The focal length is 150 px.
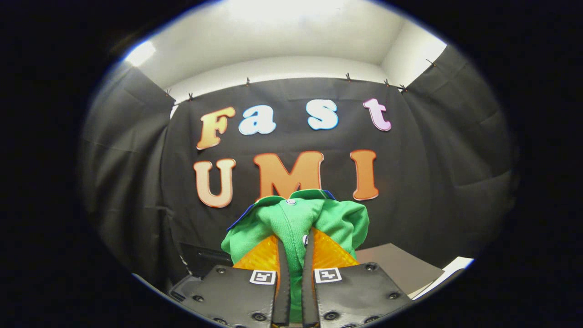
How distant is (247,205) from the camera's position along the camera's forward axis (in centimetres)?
75.7

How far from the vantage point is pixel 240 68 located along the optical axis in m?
1.200

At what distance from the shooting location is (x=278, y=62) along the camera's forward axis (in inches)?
46.92

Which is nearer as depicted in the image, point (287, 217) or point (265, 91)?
point (287, 217)

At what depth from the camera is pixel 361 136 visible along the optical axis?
0.820m

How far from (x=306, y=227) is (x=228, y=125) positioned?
981 millimetres

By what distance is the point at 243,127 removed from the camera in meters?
0.874

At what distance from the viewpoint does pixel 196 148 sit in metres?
0.871

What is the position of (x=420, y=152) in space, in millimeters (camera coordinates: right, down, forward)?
(880, -139, 771)

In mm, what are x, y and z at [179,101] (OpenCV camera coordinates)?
(-1338, -906, 1134)

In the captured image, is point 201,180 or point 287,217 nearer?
point 287,217

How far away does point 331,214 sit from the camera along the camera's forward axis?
0.469ft

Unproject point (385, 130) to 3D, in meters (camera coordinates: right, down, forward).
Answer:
(0.591, -0.296, 0.829)

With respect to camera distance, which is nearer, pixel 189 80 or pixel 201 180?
pixel 201 180

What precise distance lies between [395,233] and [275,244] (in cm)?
95.0

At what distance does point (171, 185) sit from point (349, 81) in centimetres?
161.6

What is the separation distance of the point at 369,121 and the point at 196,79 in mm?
2036

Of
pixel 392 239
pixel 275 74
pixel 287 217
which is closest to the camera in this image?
pixel 287 217

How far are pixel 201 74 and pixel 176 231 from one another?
6.655 ft

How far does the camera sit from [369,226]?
71.2 centimetres

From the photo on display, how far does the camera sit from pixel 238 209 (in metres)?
0.758

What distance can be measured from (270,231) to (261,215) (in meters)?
0.020

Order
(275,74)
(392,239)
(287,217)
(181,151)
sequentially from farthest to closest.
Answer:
(275,74) > (181,151) > (392,239) > (287,217)
